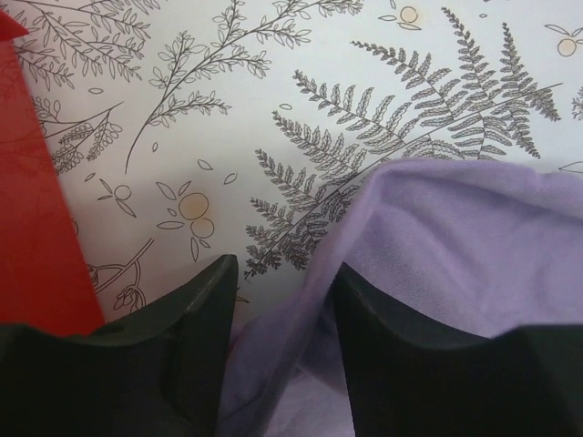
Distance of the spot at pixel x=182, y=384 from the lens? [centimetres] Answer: The camera is 7.7 cm from the spot at pixel x=182, y=384.
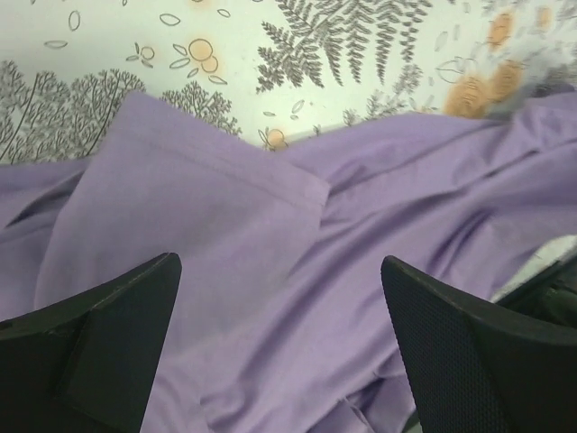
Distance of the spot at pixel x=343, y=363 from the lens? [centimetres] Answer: The camera is 29.7 cm from the spot at pixel x=343, y=363.
